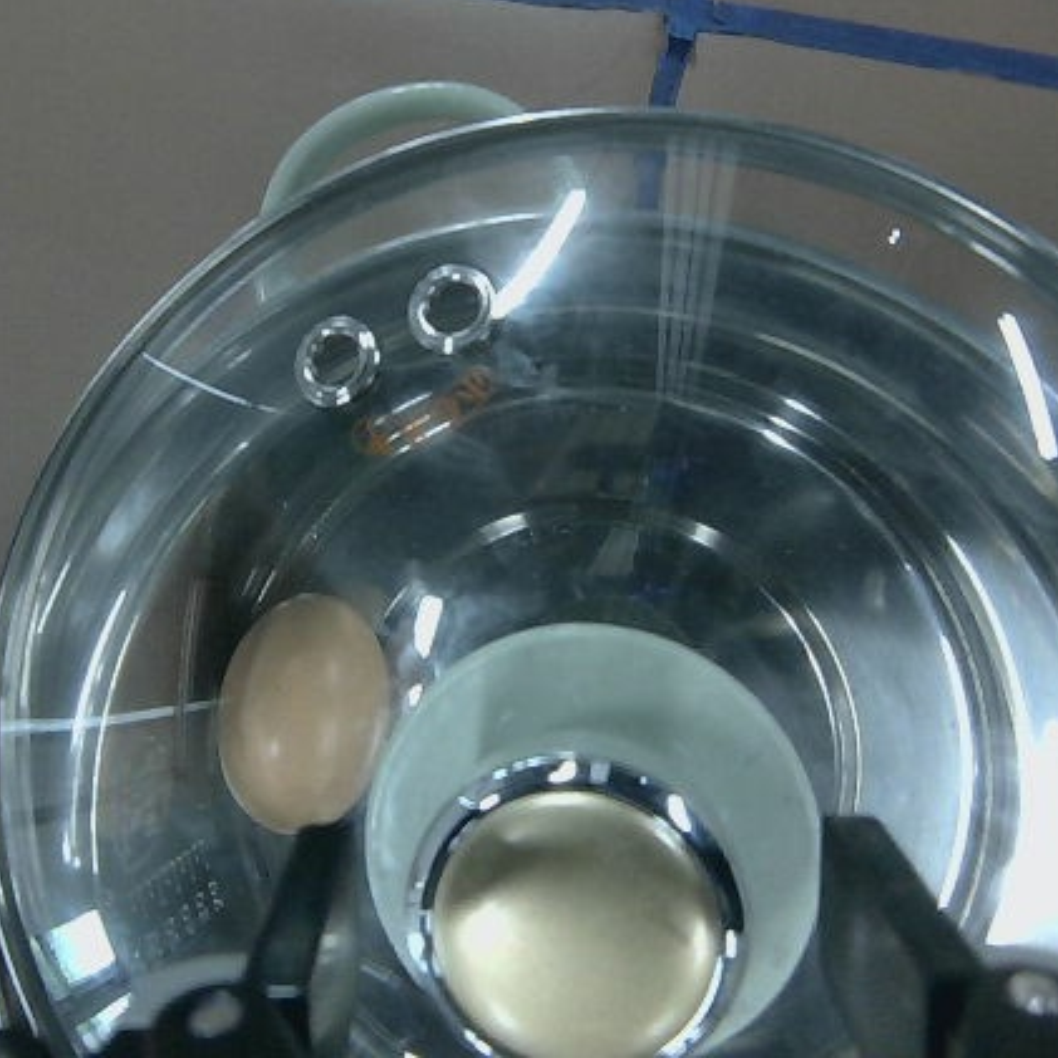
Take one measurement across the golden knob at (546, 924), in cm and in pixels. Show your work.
Real span ≈ 3.8 cm
Edge pixels: (430, 924), (725, 924)
Apparent span = 725 - 430 = 295 px
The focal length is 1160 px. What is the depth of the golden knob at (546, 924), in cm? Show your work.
Distance = focal length × real span / apparent span = 1160 × 3.8 / 295 = 14.9 cm
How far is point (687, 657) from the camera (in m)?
0.173
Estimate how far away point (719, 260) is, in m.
0.217
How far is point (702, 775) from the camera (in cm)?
16.3
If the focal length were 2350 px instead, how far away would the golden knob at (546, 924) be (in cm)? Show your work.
Distance = focal length × real span / apparent span = 2350 × 3.8 / 295 = 30.3 cm
